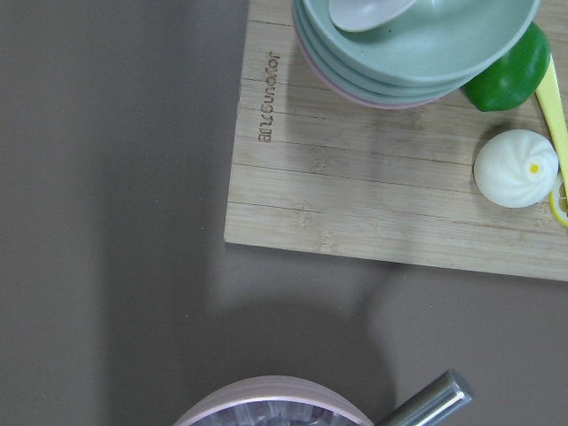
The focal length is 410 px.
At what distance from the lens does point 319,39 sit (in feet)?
0.748

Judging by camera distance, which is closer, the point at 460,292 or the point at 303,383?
the point at 303,383

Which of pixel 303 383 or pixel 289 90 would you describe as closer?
pixel 303 383

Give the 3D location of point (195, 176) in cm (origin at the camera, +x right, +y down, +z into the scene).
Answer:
(-7.5, -3.0, 34.4)

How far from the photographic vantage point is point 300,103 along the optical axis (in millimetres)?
325

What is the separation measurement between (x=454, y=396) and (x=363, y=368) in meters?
0.142

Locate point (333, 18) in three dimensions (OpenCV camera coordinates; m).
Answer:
(0.030, -0.122, 0.259)

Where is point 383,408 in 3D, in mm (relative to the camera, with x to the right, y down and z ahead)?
(87, 173, 360)

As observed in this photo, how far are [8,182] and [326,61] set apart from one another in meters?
0.282

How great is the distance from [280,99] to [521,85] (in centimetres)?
17.2

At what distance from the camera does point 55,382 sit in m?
0.354

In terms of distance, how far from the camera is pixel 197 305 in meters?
0.352

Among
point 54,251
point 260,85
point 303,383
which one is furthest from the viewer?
point 54,251

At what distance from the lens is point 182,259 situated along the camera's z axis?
13.73 inches

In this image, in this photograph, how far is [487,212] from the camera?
33.4 cm

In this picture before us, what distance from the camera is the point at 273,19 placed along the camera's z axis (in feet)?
1.050

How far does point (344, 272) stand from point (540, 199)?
0.161 m

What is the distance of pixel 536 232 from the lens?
336mm

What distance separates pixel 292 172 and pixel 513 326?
0.235m

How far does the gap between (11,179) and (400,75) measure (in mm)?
319

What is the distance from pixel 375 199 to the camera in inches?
13.05

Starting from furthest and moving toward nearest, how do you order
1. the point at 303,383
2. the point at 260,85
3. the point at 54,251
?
the point at 54,251 > the point at 260,85 > the point at 303,383

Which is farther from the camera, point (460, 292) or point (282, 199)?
point (460, 292)
